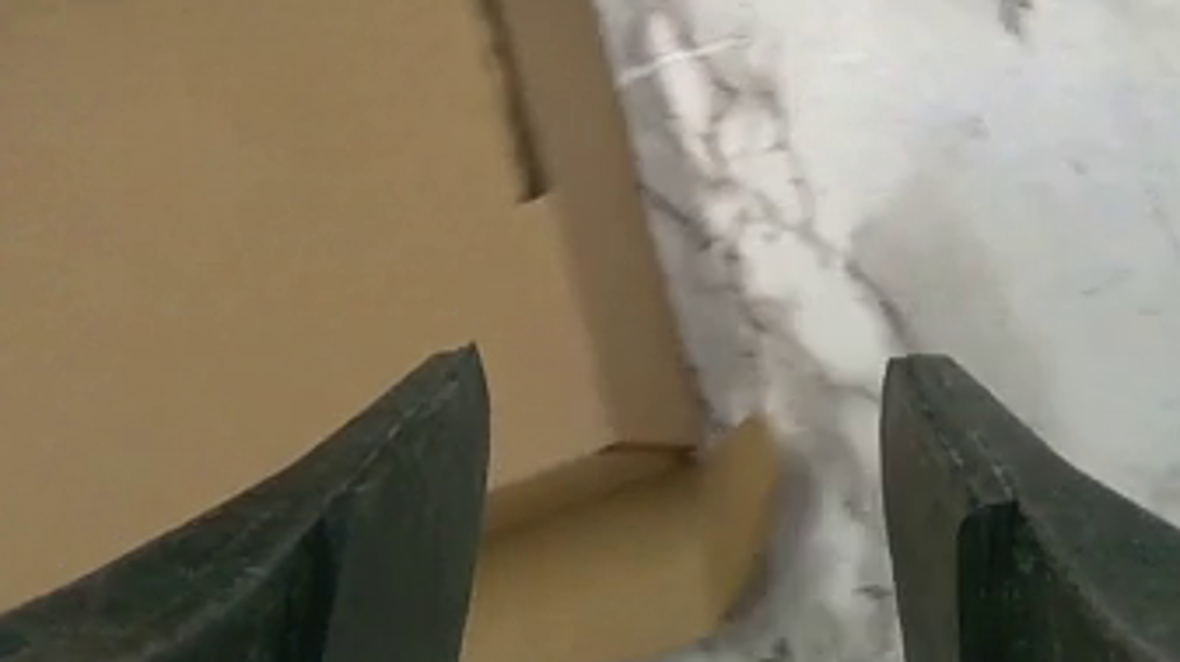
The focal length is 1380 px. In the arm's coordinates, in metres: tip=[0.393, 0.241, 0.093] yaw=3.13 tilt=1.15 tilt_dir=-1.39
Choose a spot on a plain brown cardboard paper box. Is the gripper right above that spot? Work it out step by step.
Plain brown cardboard paper box: pixel (89, 253)
Going straight down, the gripper lands at: (878, 427)
Gap right in the picture ≈ -0.135 m
Gap up in the picture ≈ 0.032 m
Picture right, in the arm's axes = (cos(yaw), sin(yaw)) = (cos(3.13), sin(3.13)) = (-1.000, 0.012)
Picture up, in the arm's axes = (-sin(yaw), cos(yaw)) = (-0.012, -1.000)
Move = gap right × picture right + gap up × picture up = -0.135 × (-1.000, 0.012) + 0.032 × (-0.012, -1.000) = (0.135, -0.034) m
Goal = tip + move = (0.393, 0.241) + (0.135, -0.034) = (0.528, 0.207) m
Distance to move = √(0.135² + (-0.034)²) = 0.139 m
Lined up (within 0.02 m)? 0.139 ≥ 0.02, so no
